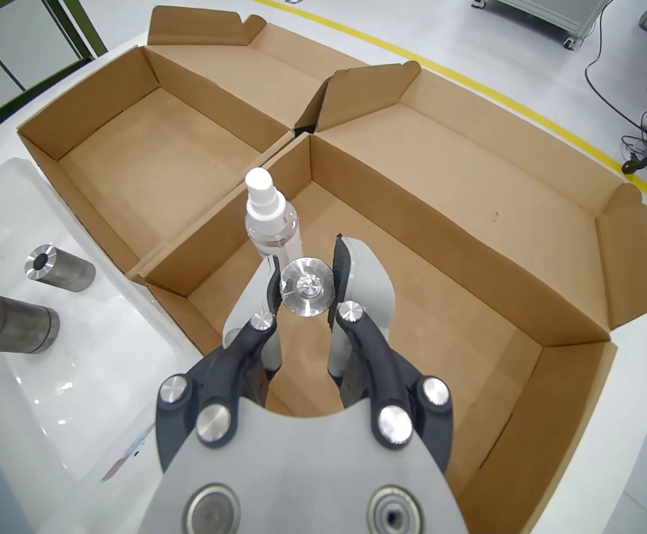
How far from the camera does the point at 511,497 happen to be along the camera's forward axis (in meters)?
0.146

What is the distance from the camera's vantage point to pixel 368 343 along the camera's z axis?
7.8cm

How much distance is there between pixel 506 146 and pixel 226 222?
368mm

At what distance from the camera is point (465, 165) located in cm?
27.5

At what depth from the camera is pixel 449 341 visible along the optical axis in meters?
0.228

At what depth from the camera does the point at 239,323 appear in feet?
0.289

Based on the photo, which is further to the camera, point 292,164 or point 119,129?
point 119,129

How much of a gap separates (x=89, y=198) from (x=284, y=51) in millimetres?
404

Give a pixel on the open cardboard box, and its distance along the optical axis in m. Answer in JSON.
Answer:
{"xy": [455, 228], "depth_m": 0.207}

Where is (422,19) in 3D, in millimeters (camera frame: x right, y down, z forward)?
(761, -1674, 1618)

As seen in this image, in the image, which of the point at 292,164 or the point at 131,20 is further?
the point at 131,20

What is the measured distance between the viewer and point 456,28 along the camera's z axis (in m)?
1.577

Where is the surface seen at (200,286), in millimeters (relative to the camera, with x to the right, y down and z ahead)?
(-125, 35, 256)

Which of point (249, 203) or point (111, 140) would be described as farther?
point (111, 140)

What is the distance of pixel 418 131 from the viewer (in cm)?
30.5

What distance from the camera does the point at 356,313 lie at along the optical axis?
0.288ft

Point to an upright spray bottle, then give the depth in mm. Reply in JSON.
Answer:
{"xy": [268, 217], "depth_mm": 156}

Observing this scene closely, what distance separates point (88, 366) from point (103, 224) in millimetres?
157

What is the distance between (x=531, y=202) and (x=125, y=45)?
2.485 feet
